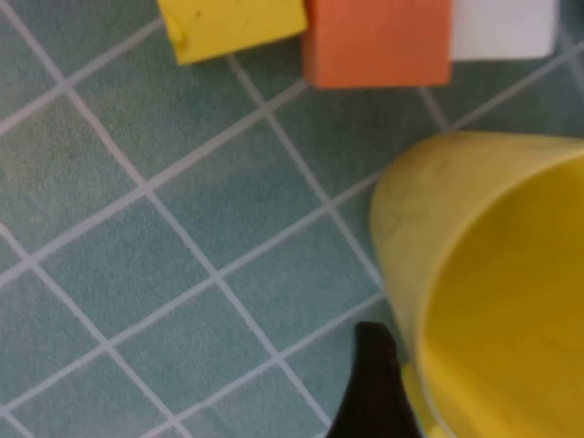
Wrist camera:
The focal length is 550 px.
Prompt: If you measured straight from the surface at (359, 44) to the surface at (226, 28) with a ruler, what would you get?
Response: 0.036m

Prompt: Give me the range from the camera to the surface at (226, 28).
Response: 0.148m

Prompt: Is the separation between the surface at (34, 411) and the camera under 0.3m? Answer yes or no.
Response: Yes

